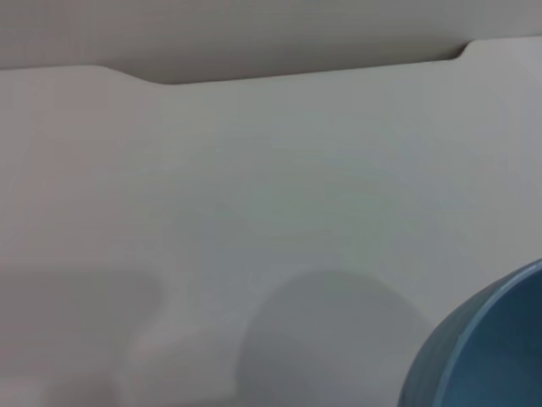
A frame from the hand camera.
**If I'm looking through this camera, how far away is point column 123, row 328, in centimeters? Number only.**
29.1

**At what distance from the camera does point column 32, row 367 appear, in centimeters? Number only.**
27.0

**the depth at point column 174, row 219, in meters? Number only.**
0.336

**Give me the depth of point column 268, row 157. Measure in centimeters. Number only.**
38.0

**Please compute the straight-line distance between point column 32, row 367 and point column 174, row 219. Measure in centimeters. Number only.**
11.7

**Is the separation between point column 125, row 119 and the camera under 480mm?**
Yes

